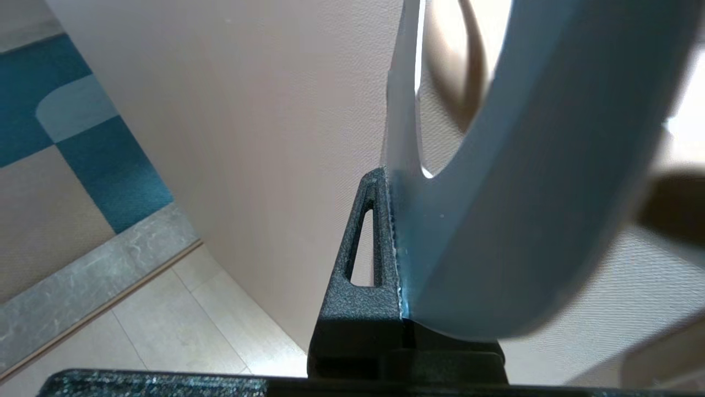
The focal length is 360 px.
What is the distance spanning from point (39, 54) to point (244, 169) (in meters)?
2.821

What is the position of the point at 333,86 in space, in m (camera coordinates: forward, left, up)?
(0.186, 0.011, 0.058)

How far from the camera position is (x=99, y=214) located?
1.363 m

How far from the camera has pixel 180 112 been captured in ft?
1.364

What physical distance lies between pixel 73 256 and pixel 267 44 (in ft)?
4.688

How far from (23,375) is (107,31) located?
3.560ft

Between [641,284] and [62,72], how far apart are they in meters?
2.806

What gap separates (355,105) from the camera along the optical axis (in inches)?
7.15

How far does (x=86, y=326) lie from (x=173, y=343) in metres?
0.288

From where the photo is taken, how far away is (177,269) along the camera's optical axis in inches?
46.63

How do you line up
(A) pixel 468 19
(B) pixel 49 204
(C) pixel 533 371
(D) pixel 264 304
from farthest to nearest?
(B) pixel 49 204 → (D) pixel 264 304 → (C) pixel 533 371 → (A) pixel 468 19

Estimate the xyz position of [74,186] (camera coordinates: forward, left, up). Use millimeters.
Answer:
(1473, 1165, 51)

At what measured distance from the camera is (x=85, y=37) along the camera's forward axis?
1.778 ft

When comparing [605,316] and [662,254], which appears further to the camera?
[605,316]

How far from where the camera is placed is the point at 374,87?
0.165 m

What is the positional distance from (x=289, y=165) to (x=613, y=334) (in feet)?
0.745

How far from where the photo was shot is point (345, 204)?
0.258 metres

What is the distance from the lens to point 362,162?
0.689 feet

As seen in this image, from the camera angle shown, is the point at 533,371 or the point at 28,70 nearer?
the point at 533,371

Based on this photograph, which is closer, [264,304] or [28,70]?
[264,304]

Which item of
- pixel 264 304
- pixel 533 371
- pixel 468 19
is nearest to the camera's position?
pixel 468 19

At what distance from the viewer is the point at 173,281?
3.799 ft

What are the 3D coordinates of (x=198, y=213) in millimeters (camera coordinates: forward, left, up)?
(787, 346, -31)
